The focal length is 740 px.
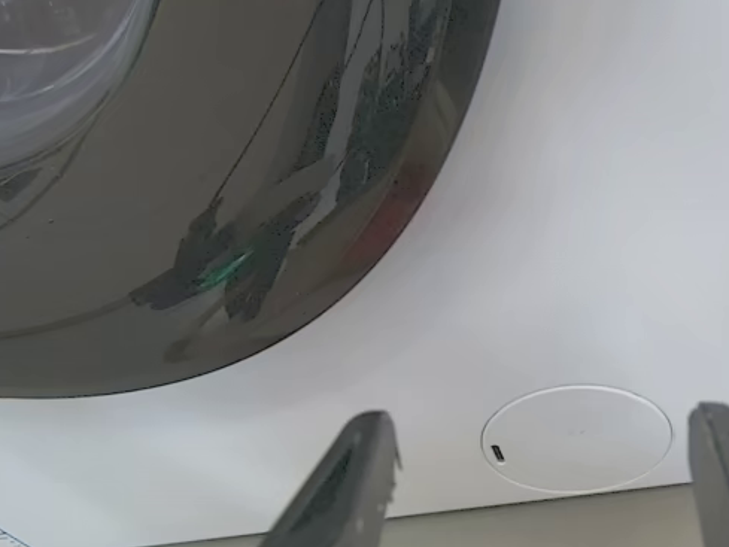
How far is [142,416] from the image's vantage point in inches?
16.04

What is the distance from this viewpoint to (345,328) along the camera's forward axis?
0.34 m

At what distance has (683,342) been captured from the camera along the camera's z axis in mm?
314

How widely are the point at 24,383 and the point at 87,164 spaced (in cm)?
12.6

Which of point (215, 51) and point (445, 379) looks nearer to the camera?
point (215, 51)

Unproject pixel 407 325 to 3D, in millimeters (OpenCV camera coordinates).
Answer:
(20, 24, 335)

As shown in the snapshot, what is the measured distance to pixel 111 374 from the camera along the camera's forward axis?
0.33 meters

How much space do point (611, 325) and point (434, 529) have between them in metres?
0.23

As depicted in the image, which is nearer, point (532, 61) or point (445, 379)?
point (532, 61)

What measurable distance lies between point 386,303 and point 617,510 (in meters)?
0.23

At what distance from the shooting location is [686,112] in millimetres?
244

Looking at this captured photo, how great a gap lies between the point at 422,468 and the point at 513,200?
0.20 meters

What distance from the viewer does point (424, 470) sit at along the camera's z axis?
41.6 cm

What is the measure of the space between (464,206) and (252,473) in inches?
9.11

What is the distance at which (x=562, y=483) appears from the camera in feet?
1.35

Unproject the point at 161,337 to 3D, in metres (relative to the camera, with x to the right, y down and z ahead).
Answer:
(-0.078, 0.026, 0.312)

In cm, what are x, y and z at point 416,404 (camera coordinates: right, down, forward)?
(2.6, 6.7, 37.1)

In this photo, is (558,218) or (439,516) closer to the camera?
(558,218)

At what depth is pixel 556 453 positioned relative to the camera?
1.278 ft

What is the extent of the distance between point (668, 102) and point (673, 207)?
0.149 feet

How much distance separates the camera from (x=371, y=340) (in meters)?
0.34
